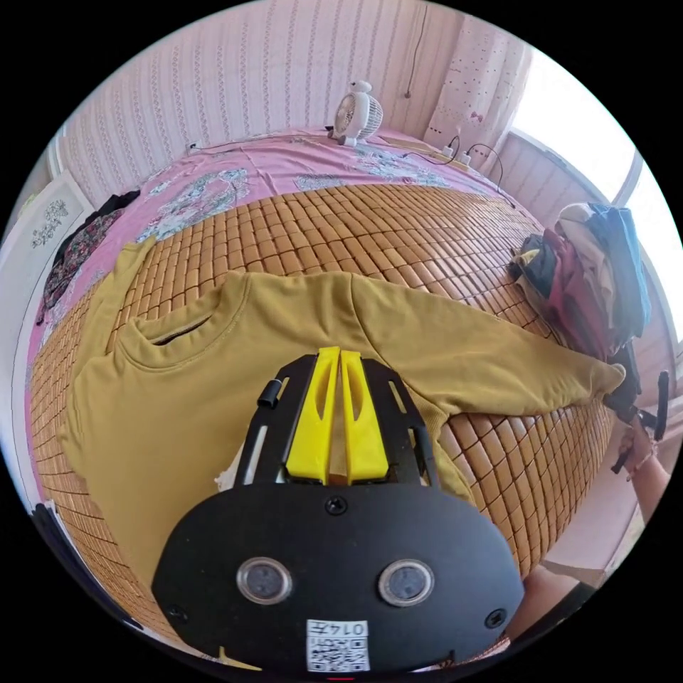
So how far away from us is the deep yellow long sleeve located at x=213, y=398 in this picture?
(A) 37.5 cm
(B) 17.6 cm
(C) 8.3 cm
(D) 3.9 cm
(B)
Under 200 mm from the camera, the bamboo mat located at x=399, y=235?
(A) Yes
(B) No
(B)
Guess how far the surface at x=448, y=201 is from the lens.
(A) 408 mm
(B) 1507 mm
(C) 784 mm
(A)
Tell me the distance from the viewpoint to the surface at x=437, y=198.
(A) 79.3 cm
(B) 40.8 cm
(B)
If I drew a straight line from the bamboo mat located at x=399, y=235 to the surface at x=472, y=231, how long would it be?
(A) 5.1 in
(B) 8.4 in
(B)
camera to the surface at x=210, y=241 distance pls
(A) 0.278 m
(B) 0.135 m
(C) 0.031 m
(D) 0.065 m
(A)
